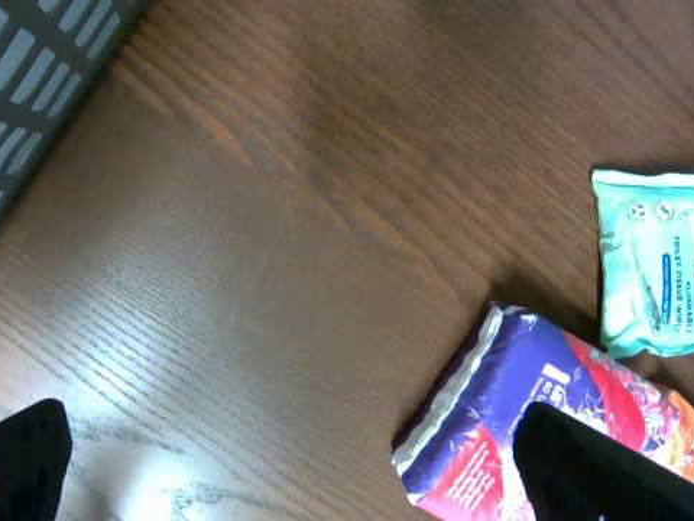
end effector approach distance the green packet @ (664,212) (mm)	205
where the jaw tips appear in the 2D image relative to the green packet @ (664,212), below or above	below
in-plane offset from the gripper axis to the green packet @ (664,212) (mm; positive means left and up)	(-235, -28)
